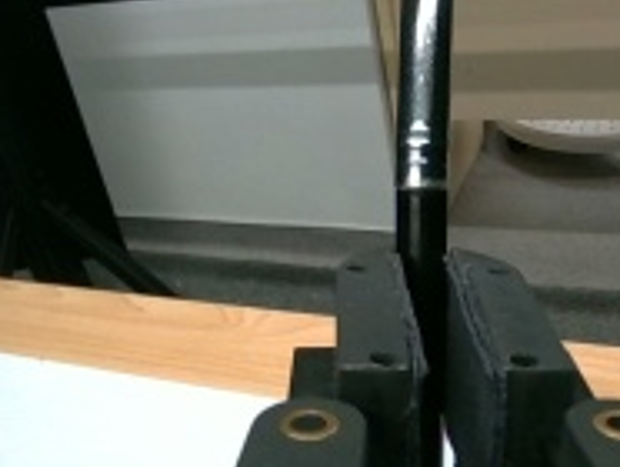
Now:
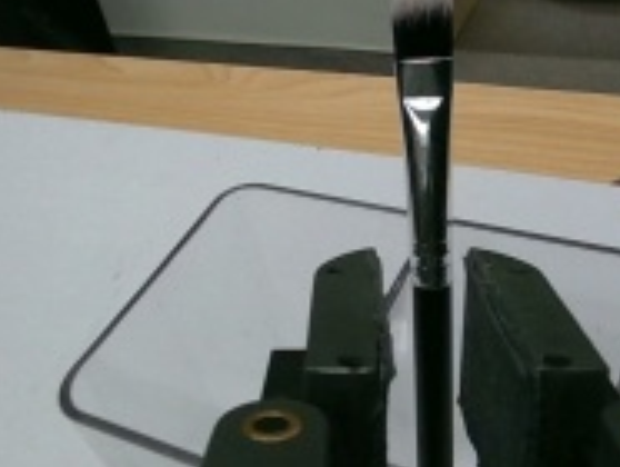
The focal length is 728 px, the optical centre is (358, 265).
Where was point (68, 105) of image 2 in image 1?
[96, 345]
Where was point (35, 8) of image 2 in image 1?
[53, 199]
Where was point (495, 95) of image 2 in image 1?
hidden
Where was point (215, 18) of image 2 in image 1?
[220, 201]
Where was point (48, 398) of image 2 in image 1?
out of view
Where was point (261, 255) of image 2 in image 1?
out of view
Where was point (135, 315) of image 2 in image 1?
out of view
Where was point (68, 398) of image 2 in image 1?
out of view
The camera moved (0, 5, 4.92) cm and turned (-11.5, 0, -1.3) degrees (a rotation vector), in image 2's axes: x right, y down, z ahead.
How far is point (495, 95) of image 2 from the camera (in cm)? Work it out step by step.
In image 1: hidden, so can't triangulate
Depth: about 38.2 cm
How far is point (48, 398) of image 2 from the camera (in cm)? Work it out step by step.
In image 1: out of view, so can't triangulate
Depth: about 25.2 cm
